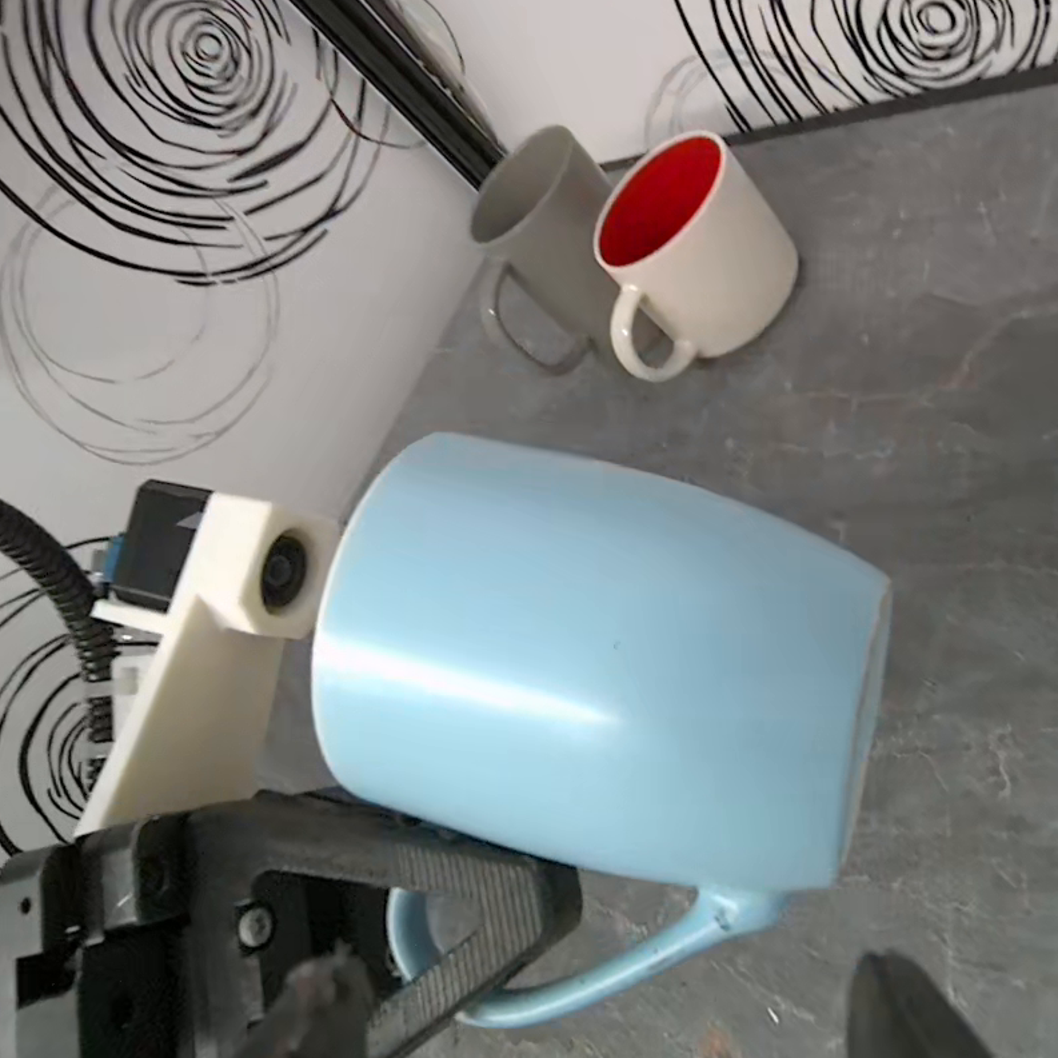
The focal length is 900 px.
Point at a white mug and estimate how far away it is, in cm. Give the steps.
Pixel: (694, 247)
Edges: (628, 172), (734, 348)
Size in pixels = √((734 - 628)² + (348 - 172)²) = 205 px
Actual size ≈ 11.0 cm
Depth = focal length × actual size / size in pixels = 900 × 11.0 / 205 = 48.3 cm
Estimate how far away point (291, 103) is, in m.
0.72
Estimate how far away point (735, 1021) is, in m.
0.32
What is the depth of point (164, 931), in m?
0.19
